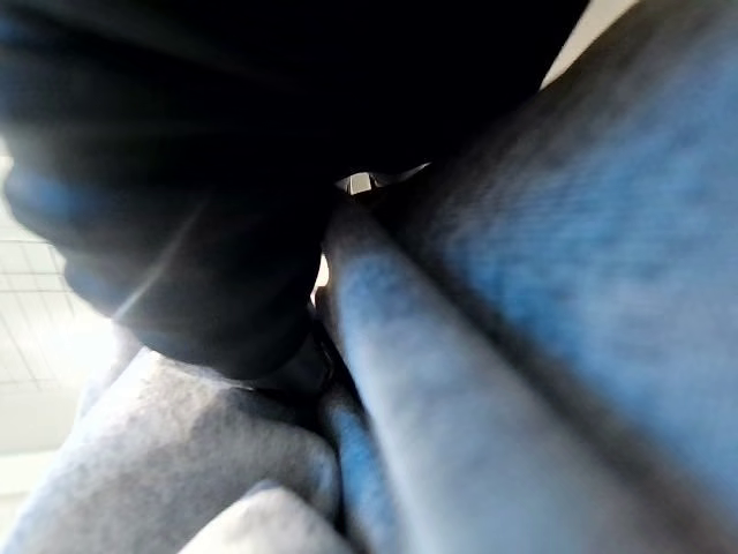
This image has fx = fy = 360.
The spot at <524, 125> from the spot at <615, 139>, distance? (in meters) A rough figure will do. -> About 0.02 m
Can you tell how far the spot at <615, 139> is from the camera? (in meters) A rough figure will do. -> About 0.06 m
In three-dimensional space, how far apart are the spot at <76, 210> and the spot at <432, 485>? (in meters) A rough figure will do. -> About 0.08 m
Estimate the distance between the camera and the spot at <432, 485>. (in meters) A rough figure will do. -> About 0.05 m
